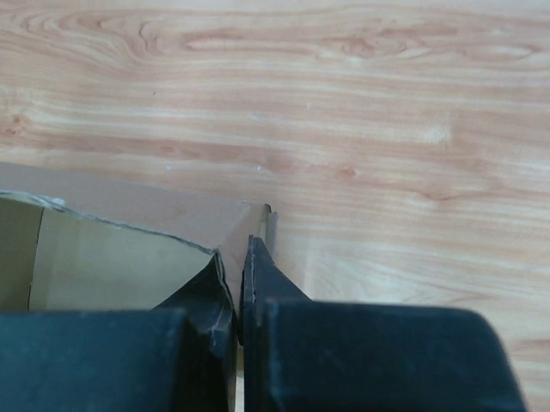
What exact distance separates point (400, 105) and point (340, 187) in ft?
0.24

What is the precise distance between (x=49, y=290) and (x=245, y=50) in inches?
9.20

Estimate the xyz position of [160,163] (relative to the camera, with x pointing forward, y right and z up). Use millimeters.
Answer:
(276, -88, 33)

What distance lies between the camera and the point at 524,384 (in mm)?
233

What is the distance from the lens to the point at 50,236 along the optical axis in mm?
247

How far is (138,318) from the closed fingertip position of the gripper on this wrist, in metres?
0.12

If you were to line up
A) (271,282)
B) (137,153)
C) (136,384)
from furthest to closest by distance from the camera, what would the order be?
1. (137,153)
2. (271,282)
3. (136,384)

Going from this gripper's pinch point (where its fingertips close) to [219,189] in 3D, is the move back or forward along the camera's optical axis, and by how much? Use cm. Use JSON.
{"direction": "forward", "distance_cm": 12.0}

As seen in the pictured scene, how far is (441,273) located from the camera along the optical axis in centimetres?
24.8

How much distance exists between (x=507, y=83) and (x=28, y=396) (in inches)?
12.59

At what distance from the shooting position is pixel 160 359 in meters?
0.03

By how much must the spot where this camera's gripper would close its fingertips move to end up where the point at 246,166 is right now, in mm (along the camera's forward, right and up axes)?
(122, -2, 47)

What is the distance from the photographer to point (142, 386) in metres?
0.03

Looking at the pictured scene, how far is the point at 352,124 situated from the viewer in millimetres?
272

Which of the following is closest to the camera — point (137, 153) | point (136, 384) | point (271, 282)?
point (136, 384)

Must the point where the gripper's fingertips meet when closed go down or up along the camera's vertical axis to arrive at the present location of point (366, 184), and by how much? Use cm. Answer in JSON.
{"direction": "up", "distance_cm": 3.2}

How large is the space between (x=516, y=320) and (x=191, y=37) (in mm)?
306

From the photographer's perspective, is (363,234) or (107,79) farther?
(107,79)

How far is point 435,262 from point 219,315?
0.692 feet

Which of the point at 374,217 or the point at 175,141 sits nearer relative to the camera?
the point at 374,217

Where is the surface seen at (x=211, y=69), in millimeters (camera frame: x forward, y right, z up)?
(288, -50, 108)

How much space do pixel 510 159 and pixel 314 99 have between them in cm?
13.8

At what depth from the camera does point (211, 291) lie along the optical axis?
90mm

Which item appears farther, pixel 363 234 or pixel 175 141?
pixel 175 141

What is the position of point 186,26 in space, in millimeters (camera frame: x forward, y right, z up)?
(298, -73, 149)

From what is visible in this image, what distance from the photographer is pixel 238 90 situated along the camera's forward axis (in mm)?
283

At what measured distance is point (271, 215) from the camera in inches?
10.30
